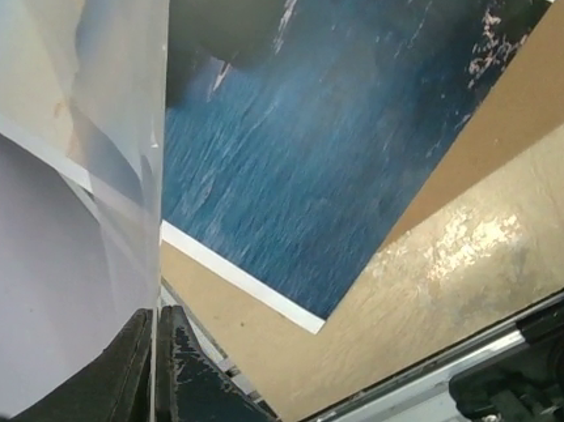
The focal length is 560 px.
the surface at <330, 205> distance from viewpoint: 435 mm.
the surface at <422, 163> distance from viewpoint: 411 mm.
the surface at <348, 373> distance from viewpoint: 475 mm.
